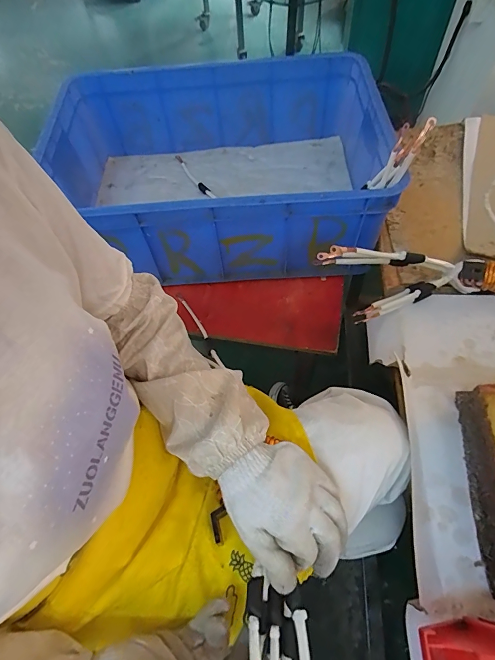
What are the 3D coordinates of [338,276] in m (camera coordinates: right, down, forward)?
(0.171, -0.100, 0.711)

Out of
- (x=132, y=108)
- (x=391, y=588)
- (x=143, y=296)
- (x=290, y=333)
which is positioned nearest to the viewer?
(x=143, y=296)

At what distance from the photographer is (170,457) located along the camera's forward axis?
1.363 ft

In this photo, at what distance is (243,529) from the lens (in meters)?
0.34

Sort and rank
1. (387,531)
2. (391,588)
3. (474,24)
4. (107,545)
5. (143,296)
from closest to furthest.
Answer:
(107,545) < (143,296) < (387,531) < (391,588) < (474,24)

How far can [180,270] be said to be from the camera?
0.71 metres

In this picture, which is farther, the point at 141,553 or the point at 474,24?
the point at 474,24

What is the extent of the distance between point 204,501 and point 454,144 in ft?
2.83

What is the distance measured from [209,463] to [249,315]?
14.88 inches

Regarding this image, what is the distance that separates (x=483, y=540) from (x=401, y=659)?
2.604 ft

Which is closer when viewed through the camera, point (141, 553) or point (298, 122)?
point (141, 553)

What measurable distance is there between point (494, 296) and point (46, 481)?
2.087 ft

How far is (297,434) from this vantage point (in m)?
0.45

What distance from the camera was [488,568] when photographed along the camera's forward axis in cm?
41.0

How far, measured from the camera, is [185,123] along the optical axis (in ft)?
2.90

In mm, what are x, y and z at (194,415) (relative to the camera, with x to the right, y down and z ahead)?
(-52, 84, 371)

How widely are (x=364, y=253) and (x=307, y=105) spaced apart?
46.1 cm

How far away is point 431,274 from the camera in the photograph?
0.64 m

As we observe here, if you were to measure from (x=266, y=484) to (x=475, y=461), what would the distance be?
0.28 metres

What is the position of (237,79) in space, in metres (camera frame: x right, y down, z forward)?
(-0.021, -0.532, 0.805)

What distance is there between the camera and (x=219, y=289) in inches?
28.74

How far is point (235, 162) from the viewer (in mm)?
911

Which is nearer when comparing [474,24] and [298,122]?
[298,122]
